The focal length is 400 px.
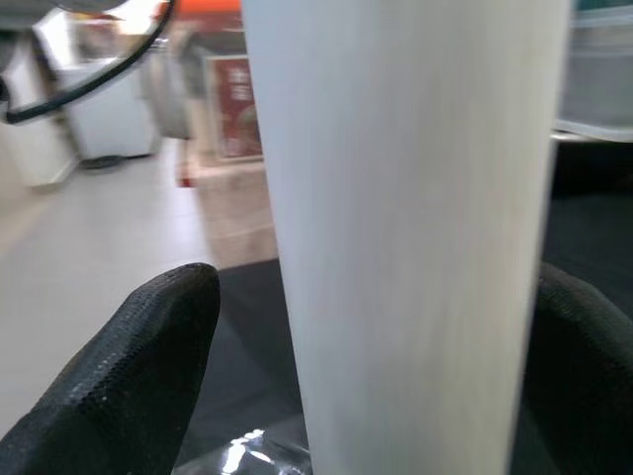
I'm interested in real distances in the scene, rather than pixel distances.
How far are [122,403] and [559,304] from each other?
2.76 inches

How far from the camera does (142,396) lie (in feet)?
0.203

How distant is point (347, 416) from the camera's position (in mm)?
61

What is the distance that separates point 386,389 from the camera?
5.7 cm

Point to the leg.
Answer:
(405, 238)

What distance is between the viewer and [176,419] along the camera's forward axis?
2.79 inches

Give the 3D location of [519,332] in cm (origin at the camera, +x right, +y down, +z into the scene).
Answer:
(2.8, 1.4, 5.6)

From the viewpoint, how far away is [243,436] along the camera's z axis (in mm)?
266

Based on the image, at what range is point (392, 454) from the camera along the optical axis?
0.061 meters

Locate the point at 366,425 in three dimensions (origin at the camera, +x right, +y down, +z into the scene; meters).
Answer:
(0.007, 0.029, 0.060)

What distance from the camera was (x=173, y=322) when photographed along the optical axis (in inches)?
2.78

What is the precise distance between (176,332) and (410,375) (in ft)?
0.136

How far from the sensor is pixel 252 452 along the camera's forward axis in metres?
0.257
